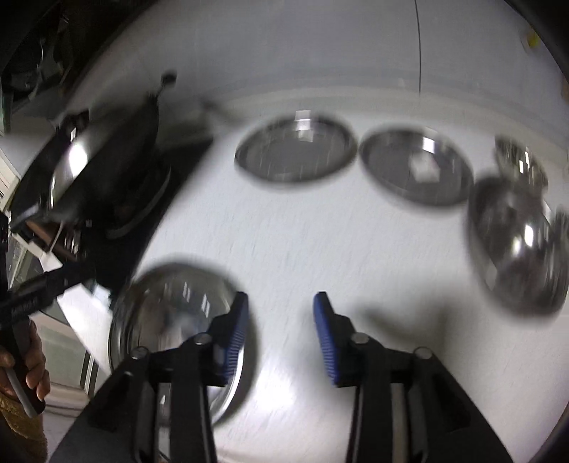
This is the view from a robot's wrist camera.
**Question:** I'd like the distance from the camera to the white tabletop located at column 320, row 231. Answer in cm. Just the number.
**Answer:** 23.5

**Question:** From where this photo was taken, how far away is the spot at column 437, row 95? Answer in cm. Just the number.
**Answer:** 25.6

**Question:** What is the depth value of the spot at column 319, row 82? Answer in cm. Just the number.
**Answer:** 32.6

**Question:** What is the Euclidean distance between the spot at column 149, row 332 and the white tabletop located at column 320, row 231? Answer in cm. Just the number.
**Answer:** 22.4

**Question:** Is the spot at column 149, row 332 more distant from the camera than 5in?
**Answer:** Yes

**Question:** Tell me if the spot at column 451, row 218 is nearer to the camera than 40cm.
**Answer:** Yes

